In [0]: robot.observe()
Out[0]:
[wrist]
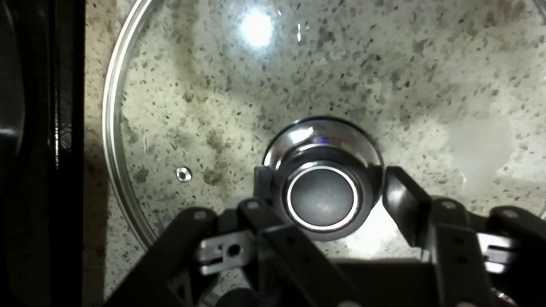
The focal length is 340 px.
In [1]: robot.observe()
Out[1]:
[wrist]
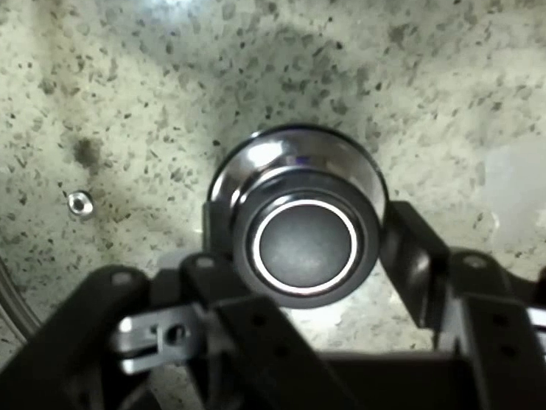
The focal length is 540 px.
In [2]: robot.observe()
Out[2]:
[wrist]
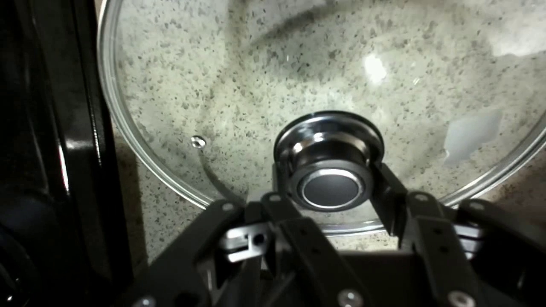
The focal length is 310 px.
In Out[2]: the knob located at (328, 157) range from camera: 15.1 centimeters
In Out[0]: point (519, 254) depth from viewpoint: 11.4 centimeters
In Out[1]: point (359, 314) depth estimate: 24.0 centimeters
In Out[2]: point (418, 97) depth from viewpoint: 25.9 centimeters
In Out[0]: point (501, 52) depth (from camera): 17.1 centimeters
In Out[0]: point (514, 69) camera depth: 17.3 centimeters
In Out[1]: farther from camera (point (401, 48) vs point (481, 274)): point (401, 48)
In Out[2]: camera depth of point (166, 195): 31.0 centimeters
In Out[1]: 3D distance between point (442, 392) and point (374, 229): 7.1 centimeters
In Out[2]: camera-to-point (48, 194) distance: 24.6 centimeters
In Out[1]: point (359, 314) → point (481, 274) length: 11.9 centimeters
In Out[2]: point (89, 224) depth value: 32.2 centimeters
